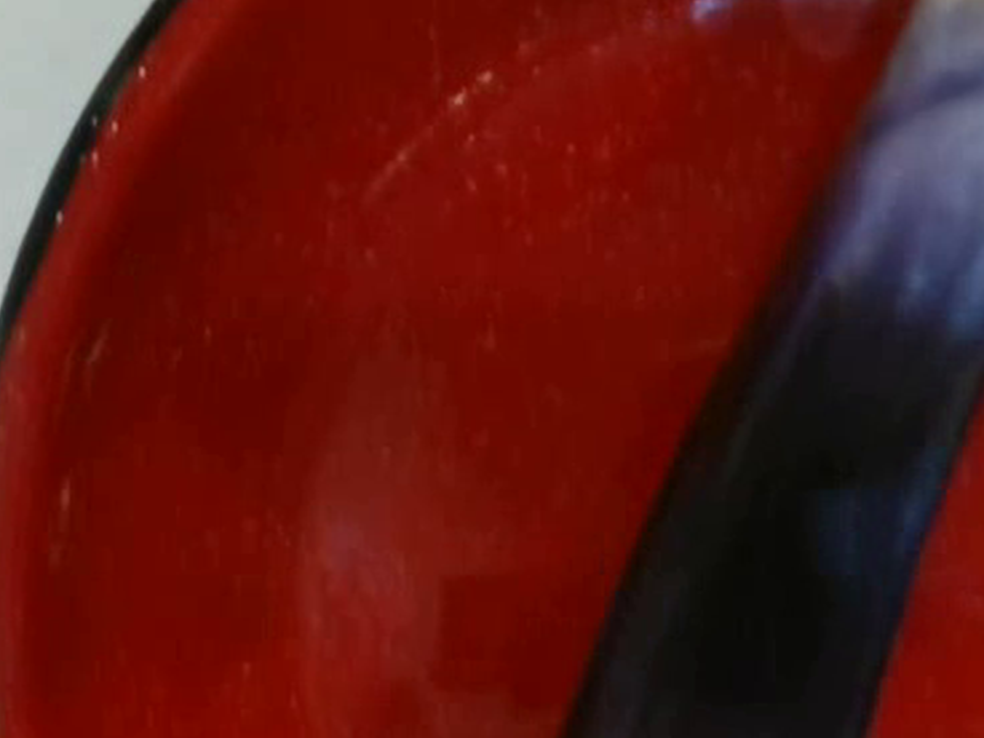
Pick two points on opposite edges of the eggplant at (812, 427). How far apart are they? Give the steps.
Actual span ~ 3.2 cm
Edges: (716, 390), (945, 480)
Span in the image = sqrt((945 - 716)**2 + (480 - 390)**2) = 246 px
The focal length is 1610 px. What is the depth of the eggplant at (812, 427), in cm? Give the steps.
Distance from the camera = focal length * actual span / span in the image = 1610 * 3.2 / 246 = 20.9 cm
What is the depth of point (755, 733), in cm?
21.2
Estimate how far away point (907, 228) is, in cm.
20.4
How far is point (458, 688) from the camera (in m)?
0.24
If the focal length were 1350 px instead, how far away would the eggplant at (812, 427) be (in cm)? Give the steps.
Distance from the camera = focal length * actual span / span in the image = 1350 * 3.2 / 246 = 17.6 cm
